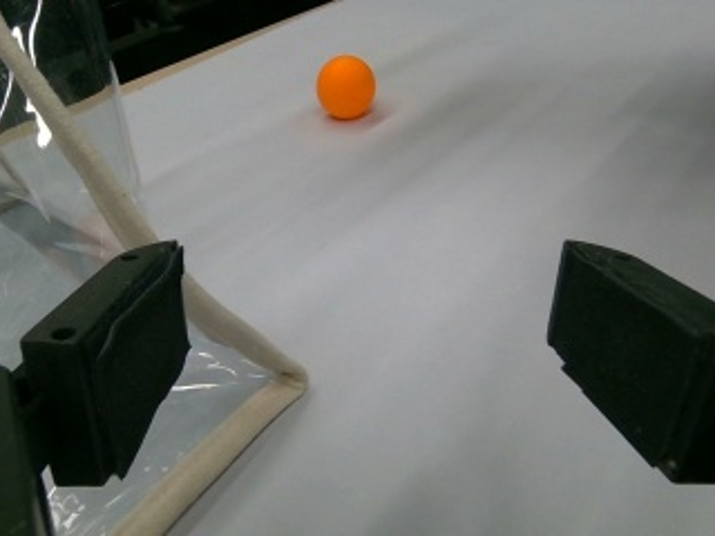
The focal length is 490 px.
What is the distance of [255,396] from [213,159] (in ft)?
0.636

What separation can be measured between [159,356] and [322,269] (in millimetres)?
138

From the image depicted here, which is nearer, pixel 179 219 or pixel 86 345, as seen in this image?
pixel 86 345

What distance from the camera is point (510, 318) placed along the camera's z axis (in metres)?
0.191

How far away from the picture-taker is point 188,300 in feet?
0.402

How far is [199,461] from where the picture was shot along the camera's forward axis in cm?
14.6

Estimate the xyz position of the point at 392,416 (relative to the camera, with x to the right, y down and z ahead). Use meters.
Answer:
(0.011, 0.049, 0.162)

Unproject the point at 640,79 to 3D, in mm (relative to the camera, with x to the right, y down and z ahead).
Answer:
(199, -134, 350)

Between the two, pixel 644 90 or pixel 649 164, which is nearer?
pixel 649 164

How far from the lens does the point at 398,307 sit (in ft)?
0.656

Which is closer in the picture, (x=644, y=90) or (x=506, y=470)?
(x=506, y=470)

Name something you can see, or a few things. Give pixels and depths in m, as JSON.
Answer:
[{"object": "table ball", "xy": [345, 85], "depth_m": 0.314}]

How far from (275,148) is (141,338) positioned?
253 millimetres

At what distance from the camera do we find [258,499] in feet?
0.472

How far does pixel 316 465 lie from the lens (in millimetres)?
151

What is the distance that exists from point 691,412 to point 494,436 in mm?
88

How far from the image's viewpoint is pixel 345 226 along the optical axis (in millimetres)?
244

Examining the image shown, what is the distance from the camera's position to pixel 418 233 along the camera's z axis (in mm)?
235
